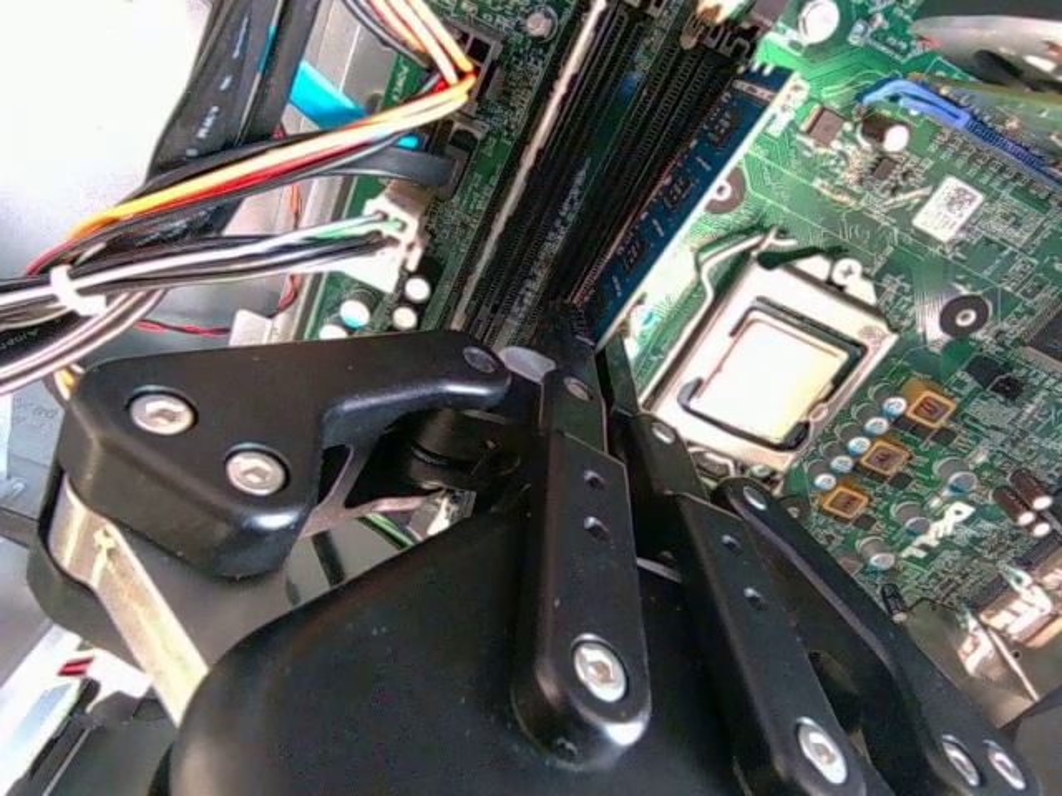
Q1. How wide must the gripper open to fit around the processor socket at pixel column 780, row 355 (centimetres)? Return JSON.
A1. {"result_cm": 5.5}

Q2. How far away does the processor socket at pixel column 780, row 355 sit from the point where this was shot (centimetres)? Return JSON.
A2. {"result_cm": 17.3}

